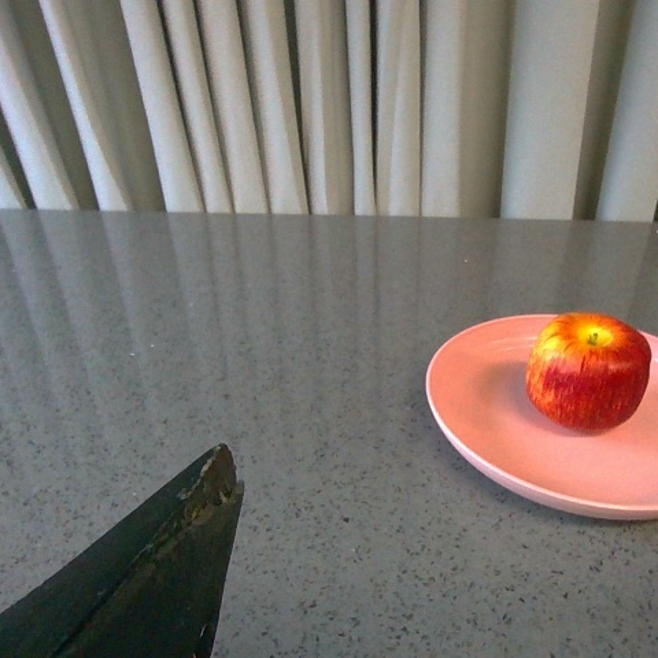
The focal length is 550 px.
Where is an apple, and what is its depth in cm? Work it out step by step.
Pixel: (587, 372)
Edge pixels: (530, 352), (645, 390)
Apparent span = √((645 - 530)² + (390 - 352)²) = 121 px
Real span ≈ 6.8 cm
Distance from the camera = focal length × real span / apparent span = 550 × 6.8 / 121 = 30.9 cm
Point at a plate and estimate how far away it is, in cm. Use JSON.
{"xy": [612, 473], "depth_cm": 31.0}
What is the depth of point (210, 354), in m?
0.423
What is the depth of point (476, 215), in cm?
75.1
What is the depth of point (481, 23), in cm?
61.9
